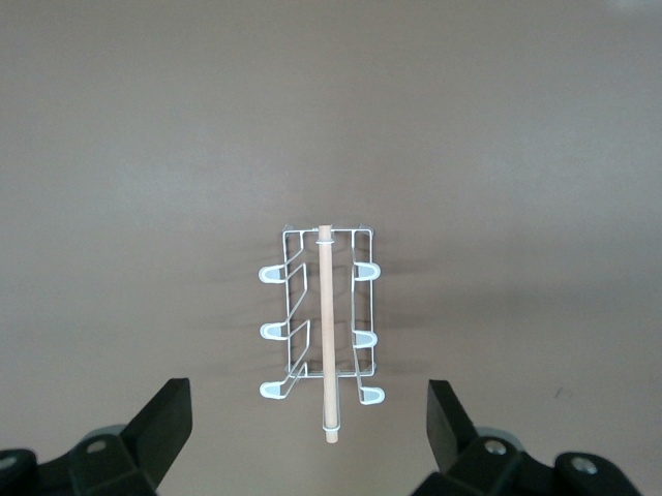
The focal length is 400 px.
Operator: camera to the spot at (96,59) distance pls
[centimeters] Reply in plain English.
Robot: The camera is 57.8cm from the spot at (96,59).
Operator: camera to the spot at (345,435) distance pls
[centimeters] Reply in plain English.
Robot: The camera is 64.2cm from the spot at (345,435).
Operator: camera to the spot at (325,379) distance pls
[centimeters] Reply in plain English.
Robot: The camera is 45.0cm from the spot at (325,379).
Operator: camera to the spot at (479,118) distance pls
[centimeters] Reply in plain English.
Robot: The camera is 58.3cm from the spot at (479,118).
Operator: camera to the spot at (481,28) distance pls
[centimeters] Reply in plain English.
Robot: The camera is 56.8cm from the spot at (481,28).
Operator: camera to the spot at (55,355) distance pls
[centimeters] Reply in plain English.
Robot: The camera is 62.8cm from the spot at (55,355).
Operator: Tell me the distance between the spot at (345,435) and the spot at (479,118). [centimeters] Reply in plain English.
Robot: Looks like 53.1cm.
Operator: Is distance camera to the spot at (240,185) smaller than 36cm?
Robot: no
